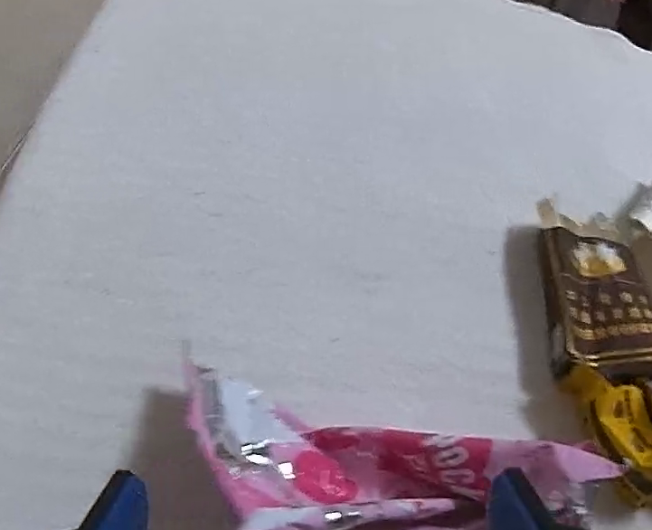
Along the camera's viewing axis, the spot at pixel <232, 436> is 153 millimeters out.
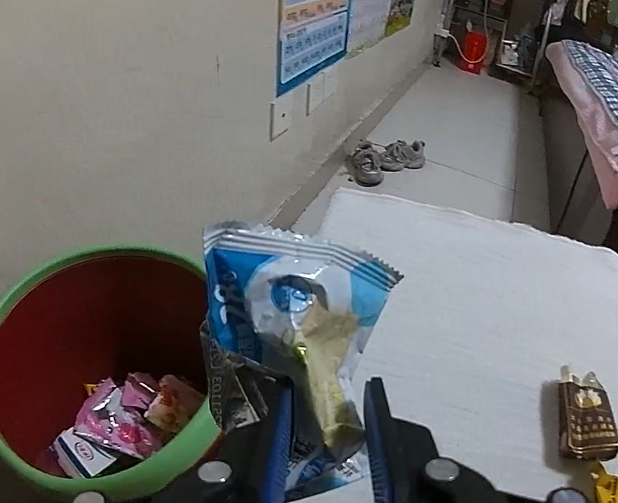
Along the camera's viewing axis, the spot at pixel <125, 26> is 429 millimeters out.
